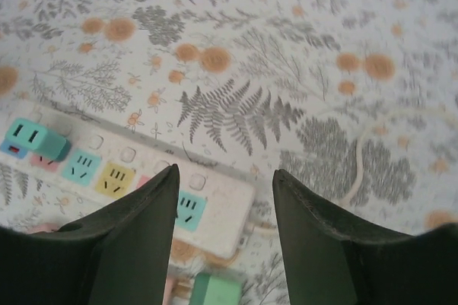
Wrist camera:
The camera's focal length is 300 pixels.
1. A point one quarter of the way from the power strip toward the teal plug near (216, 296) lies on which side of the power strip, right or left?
right
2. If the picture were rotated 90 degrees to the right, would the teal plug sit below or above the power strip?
below
